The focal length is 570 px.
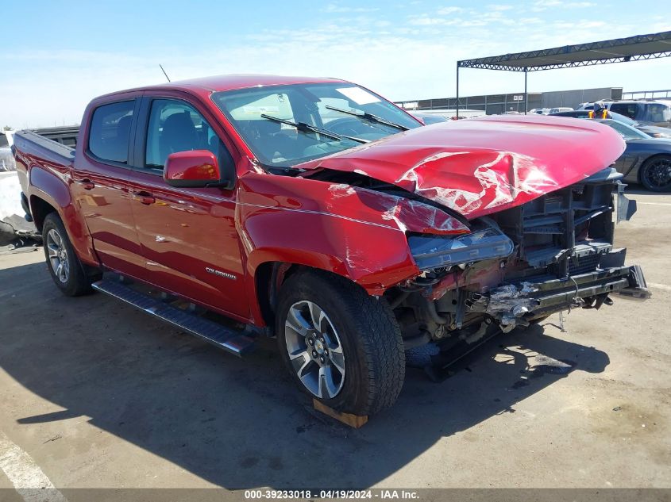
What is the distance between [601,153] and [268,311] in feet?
7.08

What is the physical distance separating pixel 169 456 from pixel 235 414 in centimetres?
50

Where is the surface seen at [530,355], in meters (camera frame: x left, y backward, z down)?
(-1.35, -3.95, 0.72)

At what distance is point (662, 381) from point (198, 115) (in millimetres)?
3361

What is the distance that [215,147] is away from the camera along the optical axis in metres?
3.62

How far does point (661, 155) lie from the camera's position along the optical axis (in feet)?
32.8

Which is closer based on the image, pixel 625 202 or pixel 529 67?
pixel 625 202

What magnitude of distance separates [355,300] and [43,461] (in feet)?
6.38

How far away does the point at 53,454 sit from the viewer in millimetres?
3211

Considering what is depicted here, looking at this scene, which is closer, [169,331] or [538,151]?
[538,151]

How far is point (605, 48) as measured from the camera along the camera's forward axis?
94.1 ft

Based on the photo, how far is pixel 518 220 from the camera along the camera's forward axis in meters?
3.05

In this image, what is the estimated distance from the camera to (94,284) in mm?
5246

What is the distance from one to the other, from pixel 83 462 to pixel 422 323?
1986mm

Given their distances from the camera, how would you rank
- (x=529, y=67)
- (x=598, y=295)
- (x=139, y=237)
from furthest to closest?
(x=529, y=67)
(x=139, y=237)
(x=598, y=295)

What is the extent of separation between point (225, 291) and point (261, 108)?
1.25 m

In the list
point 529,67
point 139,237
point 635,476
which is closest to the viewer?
point 635,476

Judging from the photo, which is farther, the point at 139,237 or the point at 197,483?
the point at 139,237

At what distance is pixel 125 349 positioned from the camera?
4.60 meters

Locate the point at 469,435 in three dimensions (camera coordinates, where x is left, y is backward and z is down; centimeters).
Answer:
(-72, -308, 99)

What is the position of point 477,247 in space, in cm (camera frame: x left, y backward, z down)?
(-67, -270, -1)

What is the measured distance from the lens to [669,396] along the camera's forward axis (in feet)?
10.8

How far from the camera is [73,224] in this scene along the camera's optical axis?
5.29m
